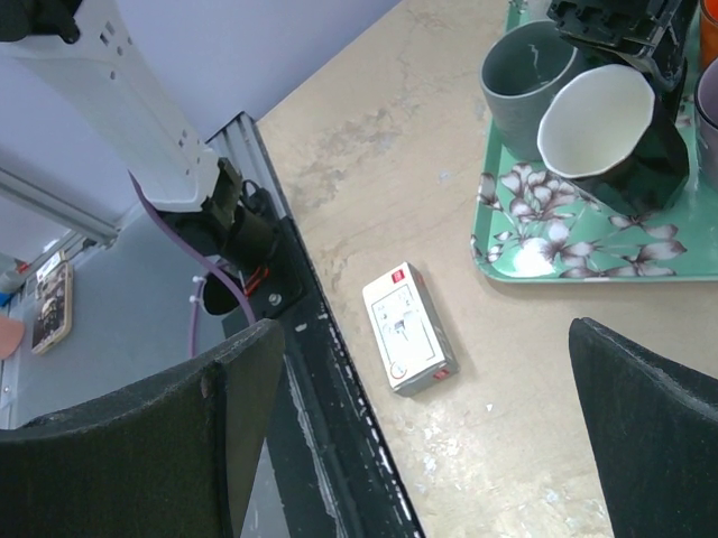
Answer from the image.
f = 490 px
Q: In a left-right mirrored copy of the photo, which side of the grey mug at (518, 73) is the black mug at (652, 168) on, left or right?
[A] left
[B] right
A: [A] left
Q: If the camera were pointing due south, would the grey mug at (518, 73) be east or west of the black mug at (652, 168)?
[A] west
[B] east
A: [B] east
